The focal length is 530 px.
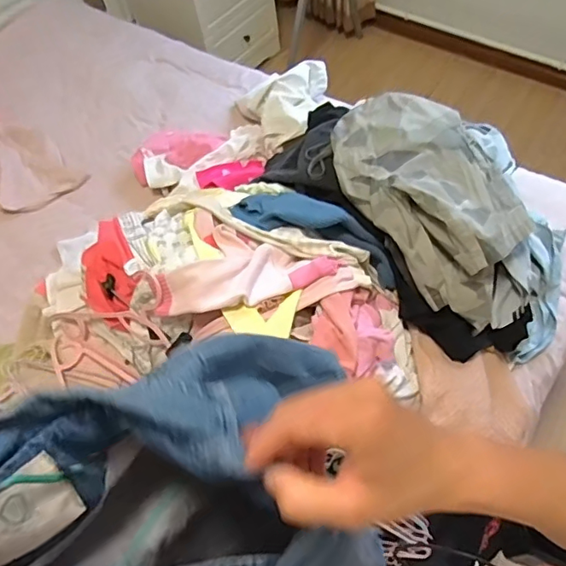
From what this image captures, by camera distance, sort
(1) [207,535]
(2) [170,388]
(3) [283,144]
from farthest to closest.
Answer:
(3) [283,144], (1) [207,535], (2) [170,388]

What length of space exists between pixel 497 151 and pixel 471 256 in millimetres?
375

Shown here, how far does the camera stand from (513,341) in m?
0.998

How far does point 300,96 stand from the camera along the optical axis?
142.9cm

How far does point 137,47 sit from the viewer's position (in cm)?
179.4

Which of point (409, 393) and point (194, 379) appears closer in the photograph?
point (194, 379)

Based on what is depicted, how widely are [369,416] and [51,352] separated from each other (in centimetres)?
86.7

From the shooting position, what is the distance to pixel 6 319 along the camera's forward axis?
1.280 meters

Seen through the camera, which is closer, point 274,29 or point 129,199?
point 129,199

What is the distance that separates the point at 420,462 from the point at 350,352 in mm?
525

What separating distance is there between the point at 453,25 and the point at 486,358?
2118 mm

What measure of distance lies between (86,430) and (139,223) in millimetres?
729

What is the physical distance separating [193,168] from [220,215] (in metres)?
0.495

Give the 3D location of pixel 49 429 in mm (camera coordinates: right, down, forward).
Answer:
(-134, 86, 317)

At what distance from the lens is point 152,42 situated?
1.802m

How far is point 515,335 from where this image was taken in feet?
3.261

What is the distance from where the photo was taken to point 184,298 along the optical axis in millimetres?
850

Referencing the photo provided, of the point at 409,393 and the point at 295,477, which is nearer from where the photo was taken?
the point at 295,477

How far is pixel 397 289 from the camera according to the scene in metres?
0.980

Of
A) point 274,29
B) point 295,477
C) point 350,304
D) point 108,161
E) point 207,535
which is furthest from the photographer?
point 274,29

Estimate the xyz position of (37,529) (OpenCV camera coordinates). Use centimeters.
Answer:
(-13.8, 14.1, 30.7)

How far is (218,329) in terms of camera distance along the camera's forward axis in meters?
0.844

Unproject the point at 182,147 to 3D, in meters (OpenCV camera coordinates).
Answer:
(-0.253, -0.346, 1.436)
